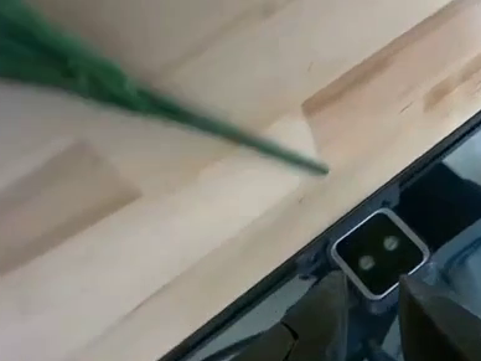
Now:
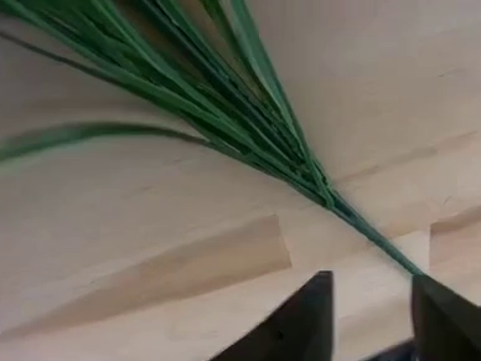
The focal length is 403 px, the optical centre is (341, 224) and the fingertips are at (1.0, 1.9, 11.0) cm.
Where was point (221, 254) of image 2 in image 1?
[33, 206]
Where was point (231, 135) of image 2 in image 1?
out of view
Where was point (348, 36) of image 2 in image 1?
out of view
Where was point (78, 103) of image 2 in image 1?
out of view
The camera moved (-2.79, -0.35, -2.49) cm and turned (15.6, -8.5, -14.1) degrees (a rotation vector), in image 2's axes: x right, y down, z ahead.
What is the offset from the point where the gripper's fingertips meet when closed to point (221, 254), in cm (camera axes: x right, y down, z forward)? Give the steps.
Match in image 1: (33, 206)
Lens distortion: small
Without the rotation = (33, 206) rotated by (-15.6, 8.5, 14.1) degrees = (117, 251)
Disparity in x = 117 − 221 = -104 px
Pixels from centre = 117 − 341 = -224 px
Depth = (focal length × move right − pixels from centre × move ahead) / disparity = (403 × (-2.79) − (-224) × (-2.49)) / (-104) = (-1124.37 − 557.76) / (-104) = -1682.13 / (-104) = 16.2 cm
Right of the camera = (x − centre x) × depth / focal length = (221 − 341) × 16.2 / 403 = -4.8 cm
Down from the camera = (y − centre y) × depth / focal length = (254 − 224) × 16.2 / 403 = 1.2 cm
From the fingertips = (right, down, depth) − fingertips = (-4.8, 1.2, 16.2) − (1.0, 1.9, 11.0) = (-5.8, -0.7, 5.2) cm
Between the fingers? no
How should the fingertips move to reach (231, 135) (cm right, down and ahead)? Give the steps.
Match in image 1: out of view, so can't triangulate
Depth by eye ≈ 12.5 cm
Right of the camera = (x − centre x) × depth / focal length = (231 − 341) × 12.5 / 403 = -3.4 cm
Down from the camera = (y − centre y) × depth / focal length = (135 − 224) × 12.5 / 403 = -2.8 cm
From the fingertips = (right, down, depth) − fingertips = (-3.4, -2.8, 12.5) − (1.0, 1.9, 11.0) = (-4.4, -4.7, 1.5) cm
Between the fingers? no
